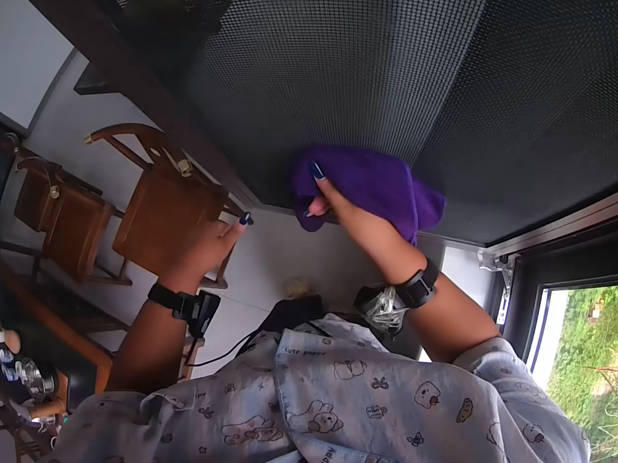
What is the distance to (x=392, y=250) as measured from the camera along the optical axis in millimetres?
317

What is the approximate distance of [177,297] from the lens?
35.6 cm

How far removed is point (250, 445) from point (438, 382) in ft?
0.50

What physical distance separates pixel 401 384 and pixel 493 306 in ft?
1.51

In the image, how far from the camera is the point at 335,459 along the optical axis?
170mm

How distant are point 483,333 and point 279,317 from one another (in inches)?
25.81

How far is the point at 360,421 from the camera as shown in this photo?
0.20 m

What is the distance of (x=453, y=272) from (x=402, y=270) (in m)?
0.36

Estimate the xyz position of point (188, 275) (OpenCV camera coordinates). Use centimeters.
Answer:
(-16.2, 6.1, 38.4)

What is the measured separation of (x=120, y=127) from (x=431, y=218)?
99.3 cm

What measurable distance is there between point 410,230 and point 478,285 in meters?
0.39

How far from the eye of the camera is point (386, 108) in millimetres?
788

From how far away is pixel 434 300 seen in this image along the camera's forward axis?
315 millimetres

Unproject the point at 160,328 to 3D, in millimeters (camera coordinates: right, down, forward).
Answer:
(-184, 123, 332)

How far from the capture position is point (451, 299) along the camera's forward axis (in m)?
0.32

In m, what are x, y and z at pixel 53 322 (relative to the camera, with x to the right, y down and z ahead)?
(-0.931, 0.347, 0.776)

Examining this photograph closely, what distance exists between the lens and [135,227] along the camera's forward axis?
109.8 cm

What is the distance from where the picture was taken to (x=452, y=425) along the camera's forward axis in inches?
6.54
